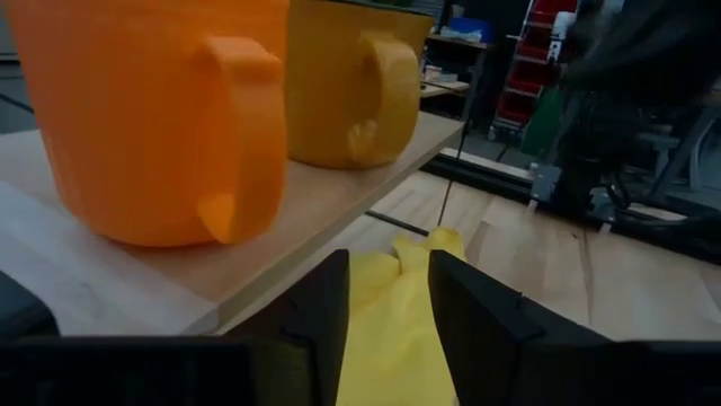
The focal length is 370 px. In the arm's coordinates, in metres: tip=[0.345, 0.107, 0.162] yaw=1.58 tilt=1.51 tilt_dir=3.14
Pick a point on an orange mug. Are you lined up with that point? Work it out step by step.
Orange mug: at (148, 113)
Where the gripper would land, going straight down: (381, 335)
Offset right in the image ≈ -0.081 m
Offset up in the image ≈ 0.019 m
Image right, in the arm's axes = (cos(yaw), sin(yaw)) = (cos(1.58), sin(1.58)) = (-0.009, 1.000)
Image up, in the arm's axes = (-sin(yaw), cos(yaw)) = (-1.000, -0.009)
Move = offset right × image right + offset up × image up = -0.081 × (-0.009, 1.000) + 0.019 × (-1.000, -0.009) = (-0.018, -0.081) m
Goal = tip + move = (0.345, 0.107) + (-0.018, -0.081) = (0.327, 0.026) m
Length of the move = √((-0.018)² + (-0.081)²) = 0.083 m
Lined up (within 0.02 m)? 0.083 ≥ 0.02, so no
